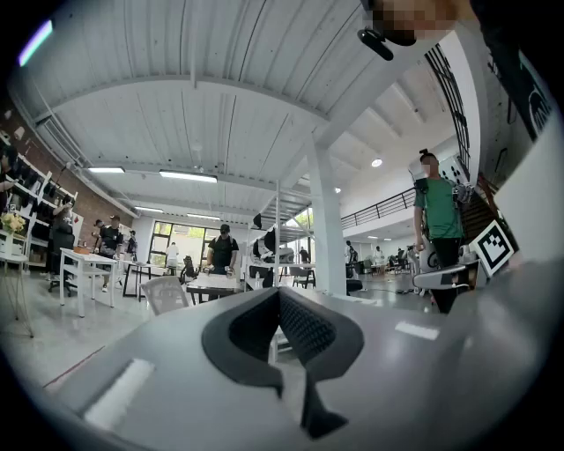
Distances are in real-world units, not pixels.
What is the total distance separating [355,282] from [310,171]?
1659 mm

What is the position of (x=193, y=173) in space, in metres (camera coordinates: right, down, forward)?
(-1.634, -0.963, 2.225)

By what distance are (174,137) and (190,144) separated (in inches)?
12.25

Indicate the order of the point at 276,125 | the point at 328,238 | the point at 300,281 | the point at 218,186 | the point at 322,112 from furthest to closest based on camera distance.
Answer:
1. the point at 218,186
2. the point at 300,281
3. the point at 276,125
4. the point at 322,112
5. the point at 328,238

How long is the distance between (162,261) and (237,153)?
209.48 inches

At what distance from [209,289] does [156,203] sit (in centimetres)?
420.6

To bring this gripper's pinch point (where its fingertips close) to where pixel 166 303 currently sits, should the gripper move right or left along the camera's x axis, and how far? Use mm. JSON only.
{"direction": "left", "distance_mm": 674}

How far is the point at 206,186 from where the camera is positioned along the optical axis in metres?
3.33

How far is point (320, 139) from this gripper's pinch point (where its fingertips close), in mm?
2137

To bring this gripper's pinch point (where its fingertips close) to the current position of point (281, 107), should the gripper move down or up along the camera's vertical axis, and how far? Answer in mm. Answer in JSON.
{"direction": "up", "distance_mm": 1477}

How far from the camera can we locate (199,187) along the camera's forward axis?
3.35m

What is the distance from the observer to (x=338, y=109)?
4.287ft

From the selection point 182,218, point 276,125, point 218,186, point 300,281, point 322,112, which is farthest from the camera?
point 182,218

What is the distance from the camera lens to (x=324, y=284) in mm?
1228

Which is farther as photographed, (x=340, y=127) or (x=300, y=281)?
(x=300, y=281)

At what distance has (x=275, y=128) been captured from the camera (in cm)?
181.4

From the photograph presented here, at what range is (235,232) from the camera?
5668 mm

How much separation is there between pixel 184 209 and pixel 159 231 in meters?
1.50

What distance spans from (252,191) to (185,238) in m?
3.22

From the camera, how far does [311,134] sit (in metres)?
1.85

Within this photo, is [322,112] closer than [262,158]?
Yes

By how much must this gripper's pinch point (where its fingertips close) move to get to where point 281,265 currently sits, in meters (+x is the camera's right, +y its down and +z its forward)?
(0.025, 0.387, 1.222)

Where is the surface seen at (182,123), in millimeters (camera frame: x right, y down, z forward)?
(-1495, -1558, 1524)

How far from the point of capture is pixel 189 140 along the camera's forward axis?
1.86 m

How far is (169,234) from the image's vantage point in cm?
436.0

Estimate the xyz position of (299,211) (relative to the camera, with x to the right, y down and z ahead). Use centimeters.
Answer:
(35.8, -19.2, 226.4)
